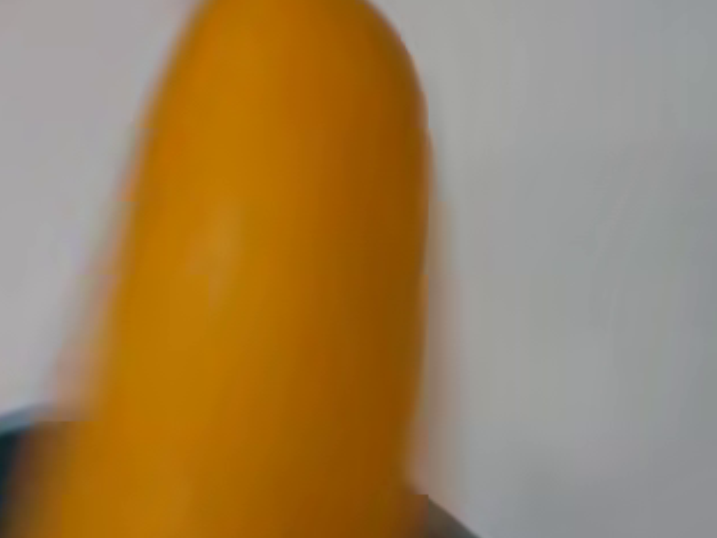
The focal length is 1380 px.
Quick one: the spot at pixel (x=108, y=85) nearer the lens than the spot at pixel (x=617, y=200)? nope
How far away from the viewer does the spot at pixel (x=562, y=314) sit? 0.385 m
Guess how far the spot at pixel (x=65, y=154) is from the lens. 0.447 m
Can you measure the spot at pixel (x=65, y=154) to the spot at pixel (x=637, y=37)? 0.187 m
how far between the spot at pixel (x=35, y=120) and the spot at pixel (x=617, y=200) 0.195 m
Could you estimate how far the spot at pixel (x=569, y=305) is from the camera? 0.386 m
